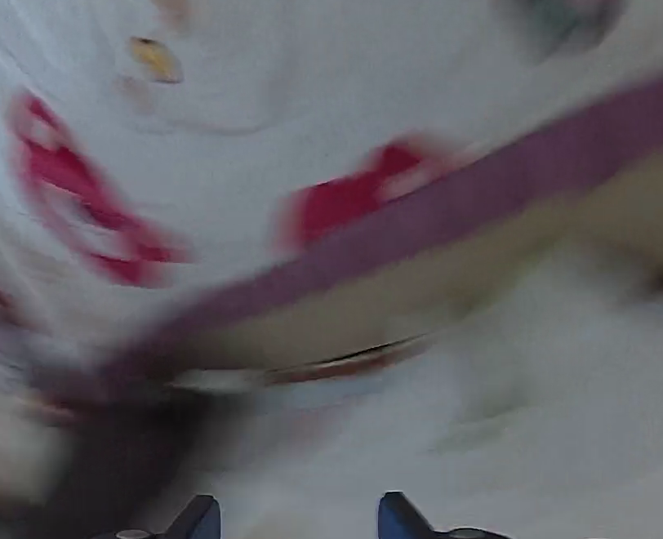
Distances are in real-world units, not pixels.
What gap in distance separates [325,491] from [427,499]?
11.2 centimetres

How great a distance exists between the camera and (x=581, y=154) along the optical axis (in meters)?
0.334

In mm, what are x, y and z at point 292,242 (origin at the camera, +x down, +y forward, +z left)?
(-23, 503, 32)

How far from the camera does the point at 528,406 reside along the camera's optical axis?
1.107 feet

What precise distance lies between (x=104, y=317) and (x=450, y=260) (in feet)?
1.641

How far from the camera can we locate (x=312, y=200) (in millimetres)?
459

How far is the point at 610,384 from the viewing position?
305 mm

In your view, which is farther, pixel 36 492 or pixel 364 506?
pixel 36 492

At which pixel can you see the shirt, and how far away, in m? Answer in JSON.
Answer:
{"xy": [385, 91], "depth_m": 0.365}

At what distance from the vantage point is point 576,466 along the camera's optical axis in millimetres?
286

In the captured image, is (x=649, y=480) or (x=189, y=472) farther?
(x=189, y=472)

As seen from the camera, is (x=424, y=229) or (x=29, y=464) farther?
(x=29, y=464)

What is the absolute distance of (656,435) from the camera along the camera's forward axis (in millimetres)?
261

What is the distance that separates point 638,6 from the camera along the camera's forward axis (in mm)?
257

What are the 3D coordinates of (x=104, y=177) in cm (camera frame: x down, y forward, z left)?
(-9.3, 55.6, 21.5)

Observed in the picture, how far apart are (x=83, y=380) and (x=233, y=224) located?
0.388m

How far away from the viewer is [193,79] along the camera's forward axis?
422 mm

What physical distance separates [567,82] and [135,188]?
0.389 m
